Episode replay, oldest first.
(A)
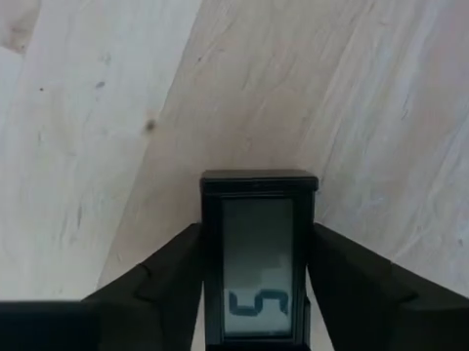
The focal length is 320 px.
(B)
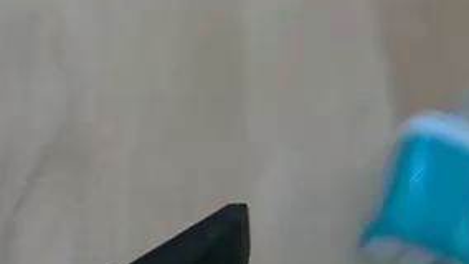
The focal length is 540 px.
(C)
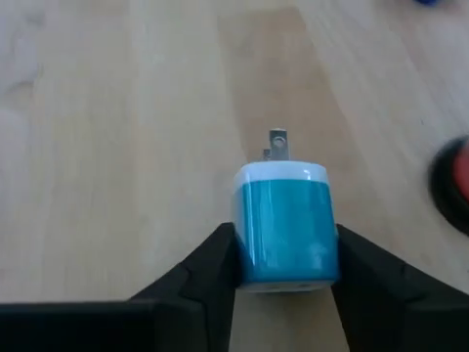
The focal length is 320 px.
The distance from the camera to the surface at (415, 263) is 10.7 centimeters.
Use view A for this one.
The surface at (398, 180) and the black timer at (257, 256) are 4.9 centimeters apart.
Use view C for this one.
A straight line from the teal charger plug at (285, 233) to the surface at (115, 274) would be 6.6 centimeters long.
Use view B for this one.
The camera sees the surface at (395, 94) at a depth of 16.3 centimeters.
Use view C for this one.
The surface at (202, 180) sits 12.7 centimeters from the camera.
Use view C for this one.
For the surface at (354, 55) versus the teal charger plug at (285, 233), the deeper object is the surface at (354, 55).
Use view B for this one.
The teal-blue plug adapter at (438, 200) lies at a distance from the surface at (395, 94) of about 5.4 centimeters.
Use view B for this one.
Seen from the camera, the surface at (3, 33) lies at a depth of 18.4 centimeters.
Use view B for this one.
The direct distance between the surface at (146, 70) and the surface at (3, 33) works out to 4.8 centimeters.
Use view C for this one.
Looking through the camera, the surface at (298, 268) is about 7.6 centimeters away.
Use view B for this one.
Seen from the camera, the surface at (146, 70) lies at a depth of 17.4 centimeters.
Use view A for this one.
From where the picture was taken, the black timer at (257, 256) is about 9.2 centimeters away.
